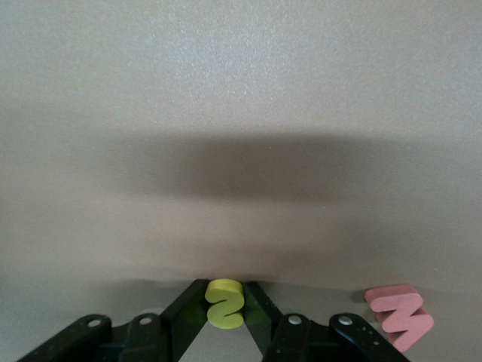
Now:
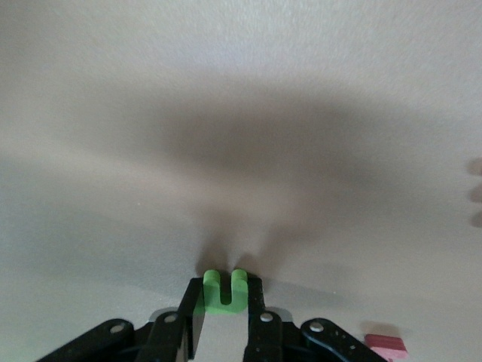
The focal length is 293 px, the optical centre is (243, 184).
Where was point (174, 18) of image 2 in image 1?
[99, 238]
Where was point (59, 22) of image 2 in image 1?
[19, 254]
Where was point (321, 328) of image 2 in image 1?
on the gripper
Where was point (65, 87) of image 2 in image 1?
[29, 294]
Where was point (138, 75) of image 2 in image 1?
[81, 277]
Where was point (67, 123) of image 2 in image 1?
[34, 318]
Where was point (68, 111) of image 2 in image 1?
[34, 310]
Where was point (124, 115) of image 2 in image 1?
[76, 305]
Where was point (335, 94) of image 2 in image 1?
[230, 267]
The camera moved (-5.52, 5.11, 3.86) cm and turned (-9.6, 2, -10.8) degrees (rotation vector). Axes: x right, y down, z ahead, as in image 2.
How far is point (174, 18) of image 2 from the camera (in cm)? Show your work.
In image 1: (99, 238)
Lens distortion: small
Without the rotation = (99, 238) rotated by (9.6, -2, 10.8) degrees = (84, 160)
Shift in y = 160 - 18 = 142 px
Pixels from centre = 160 - 184 = -24 px
Depth = (focal length × move down - pixels from centre × move ahead) / shift = (293 × 5.11 - (-24) × 3.86) / 142 = (1497.23 - (-92.64)) / 142 = 1589.87 / 142 = 11.2 cm
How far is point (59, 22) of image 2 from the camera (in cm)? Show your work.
In image 1: (19, 254)
Lens distortion: small
Without the rotation = (19, 254) rotated by (9.6, -2, 10.8) degrees = (1, 161)
Shift in y = 161 - 22 = 139 px
Pixels from centre = 161 - 184 = -23 px
Depth = (focal length × move down - pixels from centre × move ahead) / shift = (293 × 5.11 - (-23) × 3.86) / 139 = (1497.23 - (-88.78)) / 139 = 1586.01 / 139 = 11.4 cm
